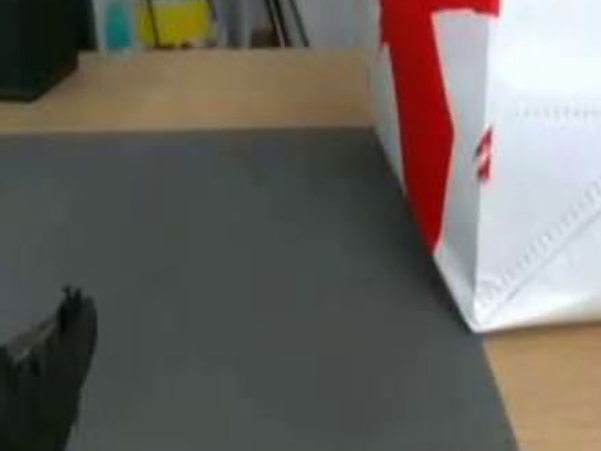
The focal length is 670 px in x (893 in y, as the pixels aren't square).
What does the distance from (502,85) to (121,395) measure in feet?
0.76

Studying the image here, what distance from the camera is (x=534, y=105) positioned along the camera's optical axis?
34.5cm

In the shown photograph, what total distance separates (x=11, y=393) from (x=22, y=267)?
0.39m

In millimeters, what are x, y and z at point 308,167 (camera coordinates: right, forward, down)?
(8, 578, -36)

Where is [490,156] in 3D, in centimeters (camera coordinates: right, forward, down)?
(10.0, 35.2, -2.7)

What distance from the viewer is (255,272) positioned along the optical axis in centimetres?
44.7

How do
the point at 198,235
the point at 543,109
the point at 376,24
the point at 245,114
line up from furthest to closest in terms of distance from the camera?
the point at 245,114, the point at 198,235, the point at 376,24, the point at 543,109

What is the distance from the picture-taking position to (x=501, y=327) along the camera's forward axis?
39.1 centimetres

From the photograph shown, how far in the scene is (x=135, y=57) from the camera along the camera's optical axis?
869 mm

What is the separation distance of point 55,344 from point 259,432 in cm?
23.3

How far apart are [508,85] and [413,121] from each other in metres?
0.06

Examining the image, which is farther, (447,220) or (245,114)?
(245,114)

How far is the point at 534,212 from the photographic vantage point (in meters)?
0.36

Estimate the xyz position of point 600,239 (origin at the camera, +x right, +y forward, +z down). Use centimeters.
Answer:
(16.6, 36.5, 0.6)

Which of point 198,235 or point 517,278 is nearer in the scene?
point 517,278

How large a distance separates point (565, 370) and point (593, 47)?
0.13 m

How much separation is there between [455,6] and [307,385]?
16.7 cm

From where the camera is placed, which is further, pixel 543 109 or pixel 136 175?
pixel 136 175

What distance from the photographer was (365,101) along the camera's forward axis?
716 mm

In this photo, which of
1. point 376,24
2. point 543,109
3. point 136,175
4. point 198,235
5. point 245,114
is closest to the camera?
point 543,109

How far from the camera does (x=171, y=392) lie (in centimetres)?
35.4

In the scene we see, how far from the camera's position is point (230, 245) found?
0.47 metres

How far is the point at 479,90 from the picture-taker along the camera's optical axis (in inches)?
13.64
